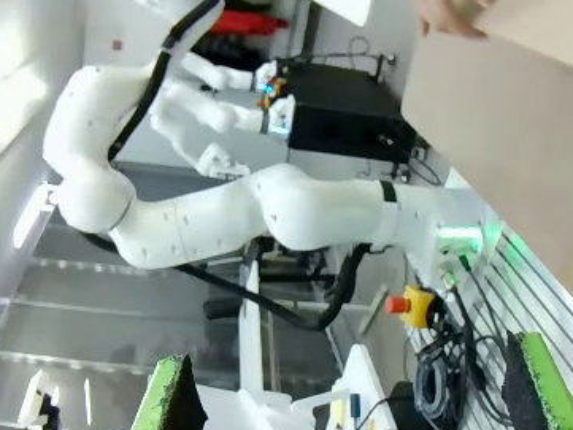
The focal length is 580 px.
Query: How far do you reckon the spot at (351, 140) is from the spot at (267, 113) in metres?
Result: About 0.46 m.
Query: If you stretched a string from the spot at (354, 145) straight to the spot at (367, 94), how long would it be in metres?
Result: My estimate is 0.43 m.
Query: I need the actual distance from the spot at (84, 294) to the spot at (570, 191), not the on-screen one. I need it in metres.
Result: The distance is about 4.16 m.
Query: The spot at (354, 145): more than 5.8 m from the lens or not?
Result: no
